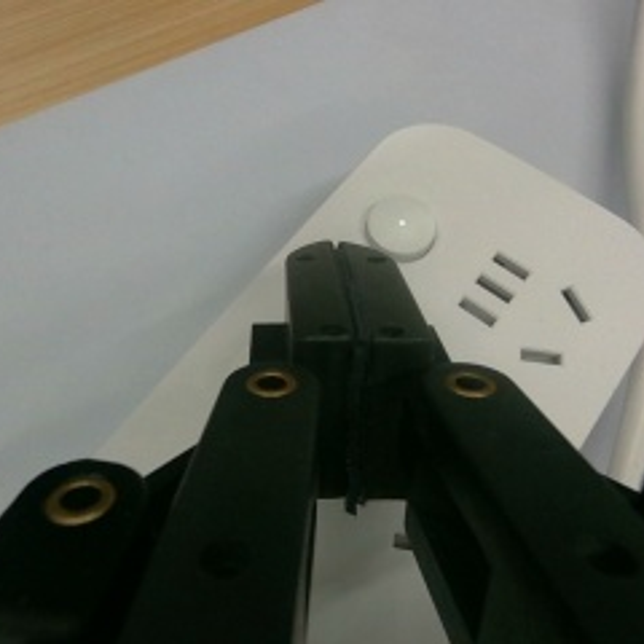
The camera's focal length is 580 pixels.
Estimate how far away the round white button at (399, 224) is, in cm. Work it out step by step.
Actual span ~ 1.5 cm
Opposite edges: (370, 207), (430, 243)
Span in the image = sqrt((430 - 370)**2 + (243 - 207)**2) = 70 px
Distance from the camera = focal length * actual span / span in the image = 580 * 1.5 / 70 = 12.4 cm
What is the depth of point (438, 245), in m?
0.123
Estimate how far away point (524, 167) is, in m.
0.131
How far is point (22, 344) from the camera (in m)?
0.147
